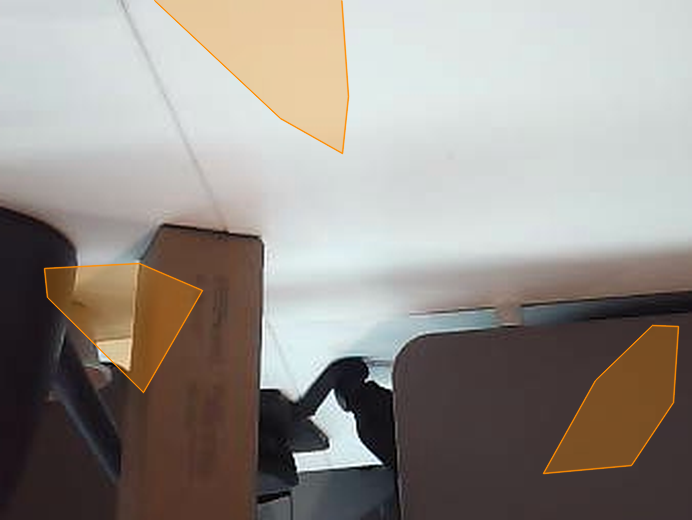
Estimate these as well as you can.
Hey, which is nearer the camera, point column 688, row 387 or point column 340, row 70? Point column 340, row 70.
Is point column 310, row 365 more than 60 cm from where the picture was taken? Yes.
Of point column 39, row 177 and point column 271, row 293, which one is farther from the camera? Point column 271, row 293.
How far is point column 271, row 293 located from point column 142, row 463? About 20.2 cm.
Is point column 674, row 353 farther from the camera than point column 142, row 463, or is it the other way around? Point column 674, row 353.
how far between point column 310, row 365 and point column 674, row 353 About 34.2 cm.
